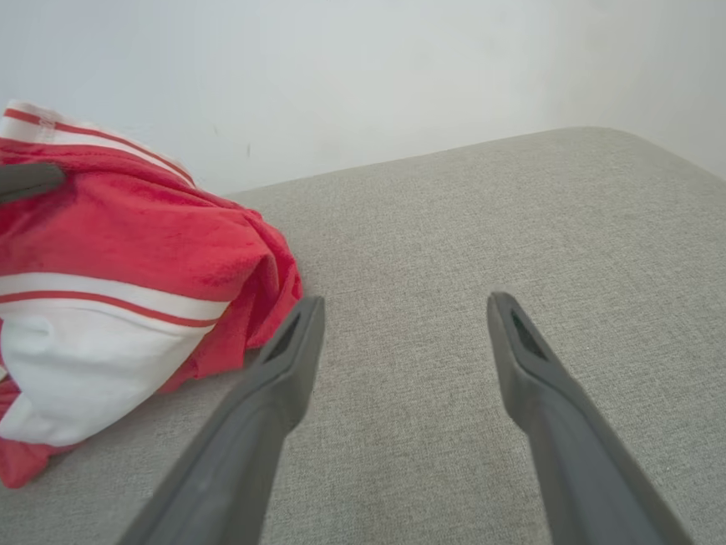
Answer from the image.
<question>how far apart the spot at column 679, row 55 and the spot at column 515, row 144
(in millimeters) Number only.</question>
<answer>365</answer>
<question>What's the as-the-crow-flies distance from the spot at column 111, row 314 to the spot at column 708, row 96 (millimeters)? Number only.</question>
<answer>820</answer>
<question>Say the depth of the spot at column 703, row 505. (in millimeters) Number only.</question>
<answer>137</answer>
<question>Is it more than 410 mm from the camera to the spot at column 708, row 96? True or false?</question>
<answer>true</answer>
